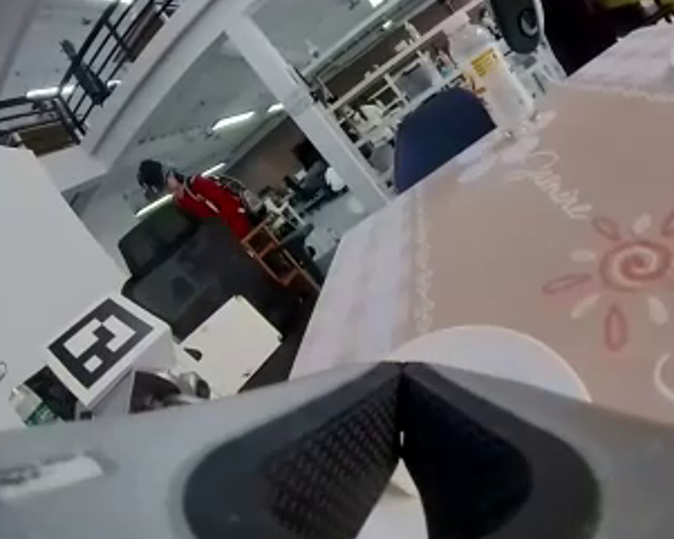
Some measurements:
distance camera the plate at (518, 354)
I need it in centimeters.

17.8

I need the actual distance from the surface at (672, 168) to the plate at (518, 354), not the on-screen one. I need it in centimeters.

17.6

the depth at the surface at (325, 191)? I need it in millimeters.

4310

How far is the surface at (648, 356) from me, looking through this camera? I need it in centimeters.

11.9

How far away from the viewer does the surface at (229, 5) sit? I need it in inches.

93.2

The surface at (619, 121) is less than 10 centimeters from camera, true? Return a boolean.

false

